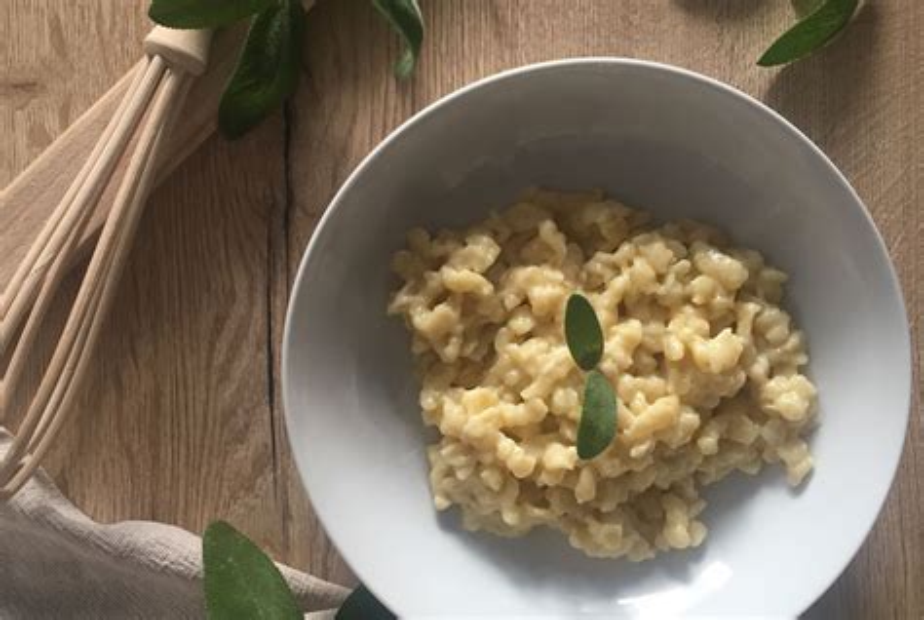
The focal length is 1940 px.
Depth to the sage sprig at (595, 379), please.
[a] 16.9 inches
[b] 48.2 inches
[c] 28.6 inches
c
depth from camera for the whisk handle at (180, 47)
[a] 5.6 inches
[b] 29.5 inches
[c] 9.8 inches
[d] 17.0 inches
b
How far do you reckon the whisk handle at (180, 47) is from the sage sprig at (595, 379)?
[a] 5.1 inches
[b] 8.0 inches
b
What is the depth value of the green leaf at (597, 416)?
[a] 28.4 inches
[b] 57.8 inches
a
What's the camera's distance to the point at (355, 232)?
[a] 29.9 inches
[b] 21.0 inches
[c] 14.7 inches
a
